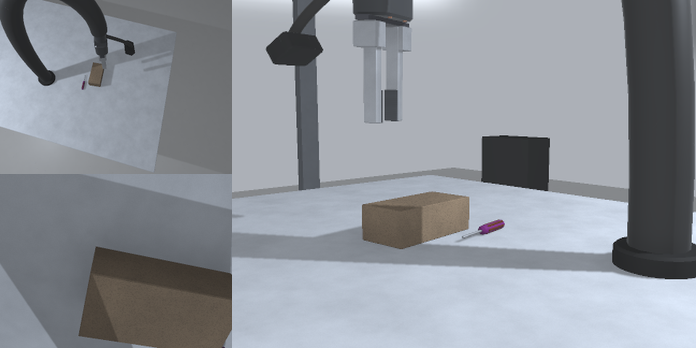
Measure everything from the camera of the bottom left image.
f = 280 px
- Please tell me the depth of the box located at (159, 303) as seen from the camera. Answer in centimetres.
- 22.0 cm
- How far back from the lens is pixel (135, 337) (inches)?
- 9.4 in
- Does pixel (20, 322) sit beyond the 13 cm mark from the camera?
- yes
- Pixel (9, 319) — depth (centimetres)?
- 29.1 cm
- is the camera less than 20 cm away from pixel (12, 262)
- no
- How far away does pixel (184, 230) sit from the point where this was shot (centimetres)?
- 23.5 cm
